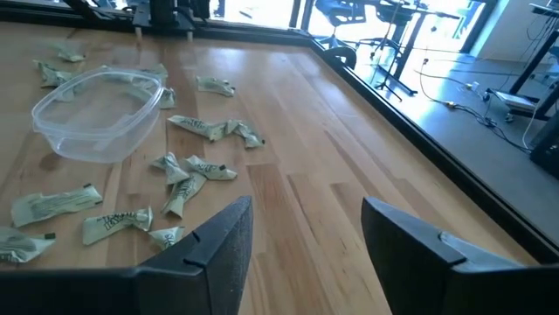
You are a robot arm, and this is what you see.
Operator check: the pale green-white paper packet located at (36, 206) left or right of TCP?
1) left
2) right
1) left
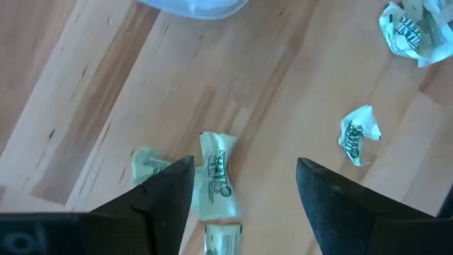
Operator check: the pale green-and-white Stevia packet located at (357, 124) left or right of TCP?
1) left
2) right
2) right
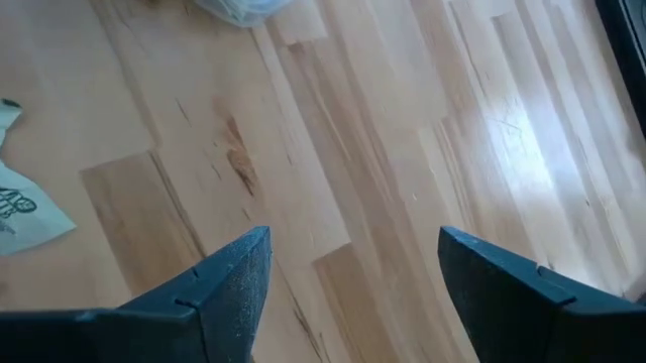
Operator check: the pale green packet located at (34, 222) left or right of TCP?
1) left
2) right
1) left
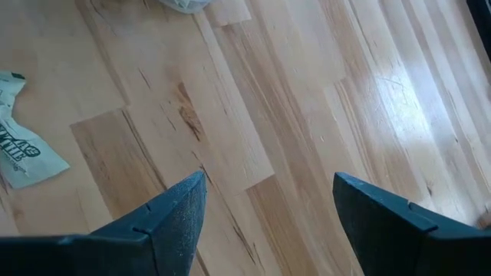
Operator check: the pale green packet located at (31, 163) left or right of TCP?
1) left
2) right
1) left
